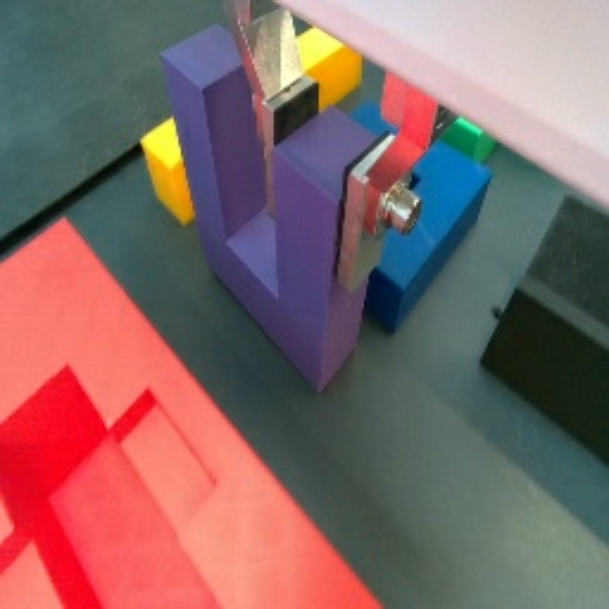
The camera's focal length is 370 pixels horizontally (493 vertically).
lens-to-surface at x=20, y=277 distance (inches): 6.6
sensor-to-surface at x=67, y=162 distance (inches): 10.7
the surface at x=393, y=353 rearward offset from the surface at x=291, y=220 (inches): 2.5
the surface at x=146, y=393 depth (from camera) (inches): 5.6
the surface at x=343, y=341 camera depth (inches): 7.5
